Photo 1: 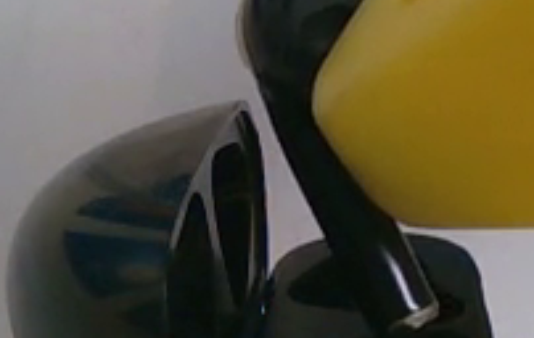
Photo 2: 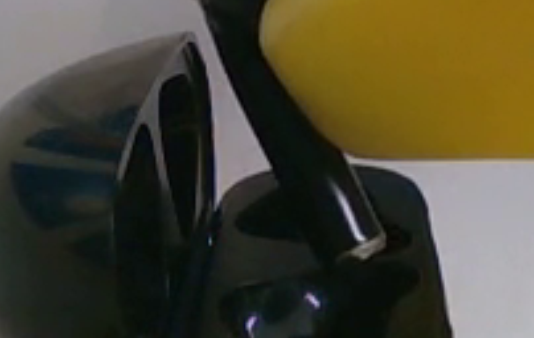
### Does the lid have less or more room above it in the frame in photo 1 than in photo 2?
more

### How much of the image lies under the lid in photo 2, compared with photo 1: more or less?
more

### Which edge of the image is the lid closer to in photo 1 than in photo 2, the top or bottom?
bottom

